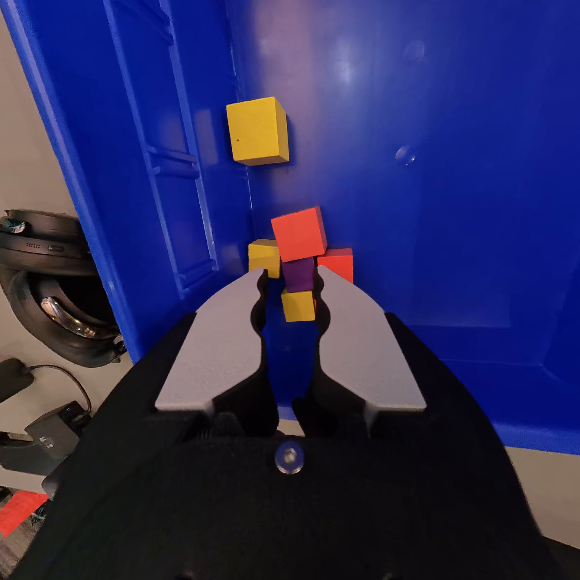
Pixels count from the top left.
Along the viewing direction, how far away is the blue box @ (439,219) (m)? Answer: 0.140 m.
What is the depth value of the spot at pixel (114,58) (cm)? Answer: 7.4 cm.
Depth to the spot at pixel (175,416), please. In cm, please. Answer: 6.0 cm.
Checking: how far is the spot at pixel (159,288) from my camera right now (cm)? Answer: 9.3 cm.
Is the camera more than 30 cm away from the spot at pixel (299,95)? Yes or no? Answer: No.
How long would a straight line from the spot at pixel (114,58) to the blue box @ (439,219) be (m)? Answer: 0.158 m.
